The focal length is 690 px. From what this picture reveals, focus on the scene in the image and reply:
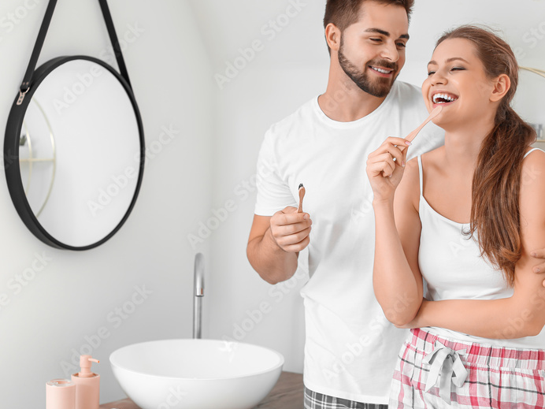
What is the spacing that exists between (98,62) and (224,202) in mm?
682

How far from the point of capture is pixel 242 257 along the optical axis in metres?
2.31

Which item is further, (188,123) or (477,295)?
(188,123)

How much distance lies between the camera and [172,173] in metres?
2.19

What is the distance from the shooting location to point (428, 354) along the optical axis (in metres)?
1.30

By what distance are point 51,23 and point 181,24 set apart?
0.53 meters

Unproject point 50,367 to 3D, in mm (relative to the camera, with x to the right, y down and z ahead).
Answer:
(-564, 415, 1790)

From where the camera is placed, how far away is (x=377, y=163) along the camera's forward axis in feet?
4.19

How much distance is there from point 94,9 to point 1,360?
93 centimetres

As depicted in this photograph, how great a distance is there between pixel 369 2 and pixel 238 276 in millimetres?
1100

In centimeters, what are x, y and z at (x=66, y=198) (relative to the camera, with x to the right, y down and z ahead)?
(-52, -1, 178)

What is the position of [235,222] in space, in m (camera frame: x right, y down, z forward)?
(-0.12, 0.06, 2.33)

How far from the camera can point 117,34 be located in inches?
78.1

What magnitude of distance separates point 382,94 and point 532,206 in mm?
495

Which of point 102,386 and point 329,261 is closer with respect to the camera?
point 329,261

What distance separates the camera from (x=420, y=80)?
197 centimetres

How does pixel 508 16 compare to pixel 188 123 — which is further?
pixel 188 123

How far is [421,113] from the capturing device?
1.59 meters

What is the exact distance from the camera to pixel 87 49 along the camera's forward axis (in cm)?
186

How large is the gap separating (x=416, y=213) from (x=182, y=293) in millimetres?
1090

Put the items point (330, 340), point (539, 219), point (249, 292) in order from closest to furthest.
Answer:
point (539, 219) < point (330, 340) < point (249, 292)

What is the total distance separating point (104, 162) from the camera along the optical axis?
1.90 m

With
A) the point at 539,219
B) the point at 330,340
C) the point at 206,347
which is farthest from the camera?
the point at 206,347
